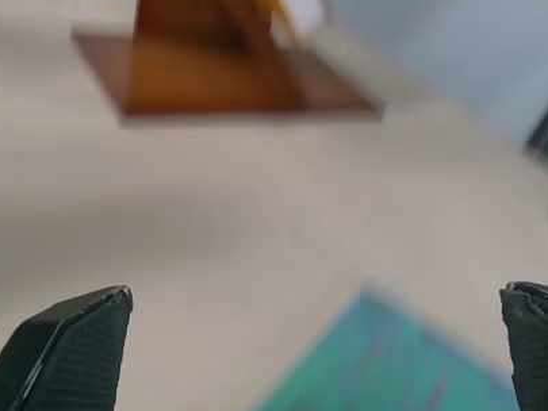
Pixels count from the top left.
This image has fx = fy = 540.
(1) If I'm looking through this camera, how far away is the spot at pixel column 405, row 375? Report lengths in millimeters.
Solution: about 276 millimeters
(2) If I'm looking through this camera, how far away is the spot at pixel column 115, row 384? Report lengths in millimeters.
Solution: about 94 millimeters
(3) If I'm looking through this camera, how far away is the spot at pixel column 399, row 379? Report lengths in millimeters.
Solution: about 272 millimeters
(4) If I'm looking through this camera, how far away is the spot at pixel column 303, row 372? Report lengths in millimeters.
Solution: about 262 millimeters
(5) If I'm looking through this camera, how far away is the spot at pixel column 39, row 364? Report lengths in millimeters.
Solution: about 66 millimeters
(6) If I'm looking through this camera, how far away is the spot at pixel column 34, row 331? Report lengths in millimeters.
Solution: about 74 millimeters
